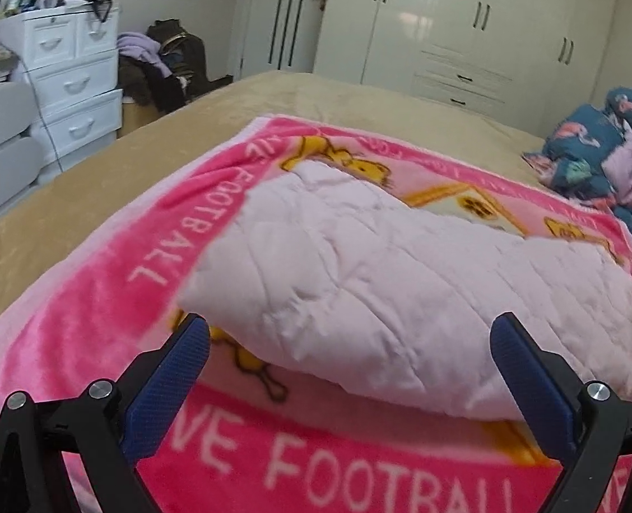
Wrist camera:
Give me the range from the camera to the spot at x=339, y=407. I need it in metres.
Somewhere near 0.281 metres.
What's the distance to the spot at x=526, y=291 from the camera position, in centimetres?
The camera is 29.6 centimetres from the spot at x=526, y=291.
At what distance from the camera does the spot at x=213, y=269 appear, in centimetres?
23.3 centimetres or so.
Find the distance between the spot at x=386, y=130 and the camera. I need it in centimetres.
The depth is 100.9 centimetres.
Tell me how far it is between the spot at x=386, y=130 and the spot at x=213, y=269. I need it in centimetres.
Somewhere around 91.9 centimetres.
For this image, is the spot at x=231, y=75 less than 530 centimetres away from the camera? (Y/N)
Y
